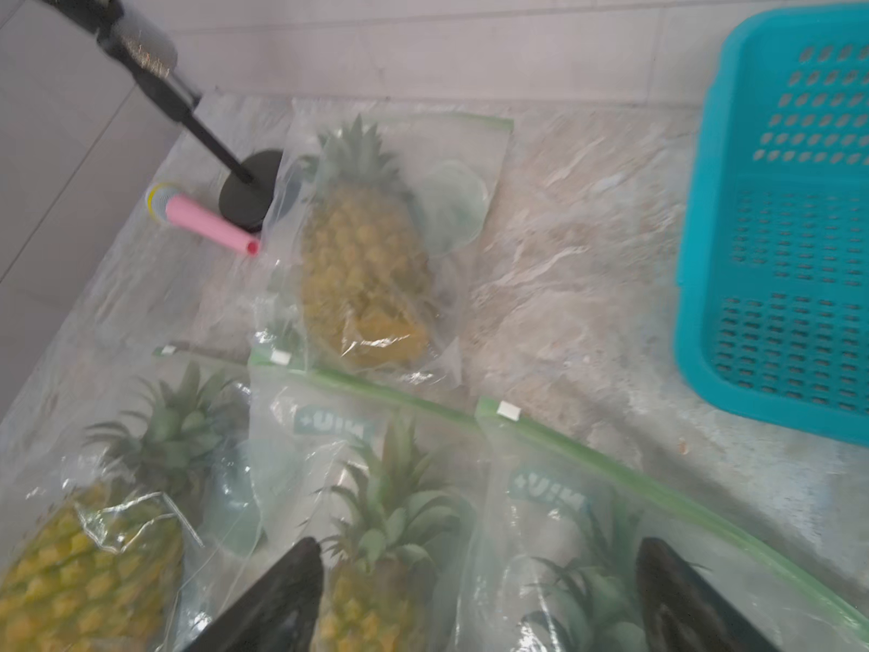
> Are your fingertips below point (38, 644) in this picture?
No.
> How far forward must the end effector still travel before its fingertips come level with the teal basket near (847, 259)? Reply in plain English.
It's 225 mm.
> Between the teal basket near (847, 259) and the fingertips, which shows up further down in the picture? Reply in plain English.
In the picture, the fingertips appear further down.
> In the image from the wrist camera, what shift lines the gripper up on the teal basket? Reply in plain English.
Jog 288 mm to the right and 17 mm up.
